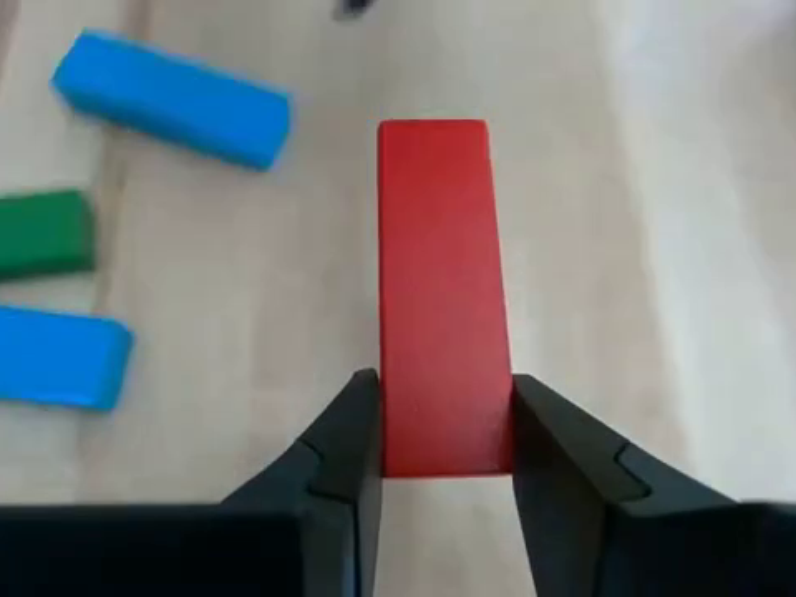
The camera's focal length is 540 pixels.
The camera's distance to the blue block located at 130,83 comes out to 18 centimeters.
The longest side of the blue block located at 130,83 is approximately 8 centimeters.
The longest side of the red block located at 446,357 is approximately 7 centimeters.
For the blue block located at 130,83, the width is 3 centimeters.
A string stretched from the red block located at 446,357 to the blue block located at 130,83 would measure 15 centimeters.
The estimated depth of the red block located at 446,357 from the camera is 10 centimeters.
